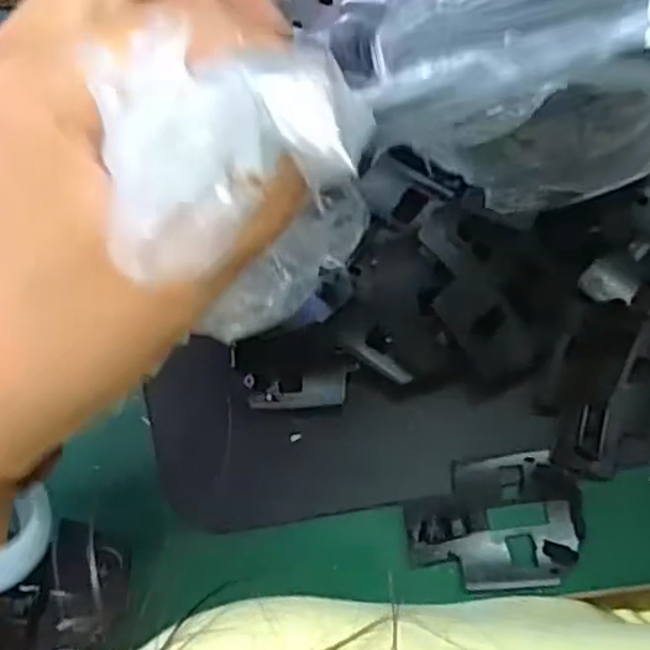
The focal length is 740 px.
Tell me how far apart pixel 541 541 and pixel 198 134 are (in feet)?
0.792

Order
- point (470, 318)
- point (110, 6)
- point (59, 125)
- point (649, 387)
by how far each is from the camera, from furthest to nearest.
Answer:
point (649, 387)
point (470, 318)
point (110, 6)
point (59, 125)

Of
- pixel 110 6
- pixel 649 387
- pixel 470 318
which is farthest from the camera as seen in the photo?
pixel 649 387

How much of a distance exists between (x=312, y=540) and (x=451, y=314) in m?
0.117

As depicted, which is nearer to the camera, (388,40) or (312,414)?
(388,40)

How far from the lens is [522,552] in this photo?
30.8cm

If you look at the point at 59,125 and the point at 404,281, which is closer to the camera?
the point at 59,125

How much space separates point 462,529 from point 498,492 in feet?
0.068

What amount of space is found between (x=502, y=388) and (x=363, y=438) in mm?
59

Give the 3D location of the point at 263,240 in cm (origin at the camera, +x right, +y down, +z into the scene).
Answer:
(-1.4, -1.9, 16.9)

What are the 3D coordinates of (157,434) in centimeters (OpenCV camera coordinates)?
(-7.4, 4.9, 32.0)

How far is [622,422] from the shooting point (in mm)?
307

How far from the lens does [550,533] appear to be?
12.14 inches

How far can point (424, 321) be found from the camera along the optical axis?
293 millimetres

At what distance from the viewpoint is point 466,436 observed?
0.311 meters

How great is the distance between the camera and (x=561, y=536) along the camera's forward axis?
0.307 meters

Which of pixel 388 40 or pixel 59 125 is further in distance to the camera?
pixel 388 40

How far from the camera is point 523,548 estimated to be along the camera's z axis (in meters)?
0.308

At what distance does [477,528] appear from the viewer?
31.0 cm

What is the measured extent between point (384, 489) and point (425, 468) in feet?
0.063

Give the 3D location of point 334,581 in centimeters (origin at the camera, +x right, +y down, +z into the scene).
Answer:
(0.3, 10.9, 31.5)

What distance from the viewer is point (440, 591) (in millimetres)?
308
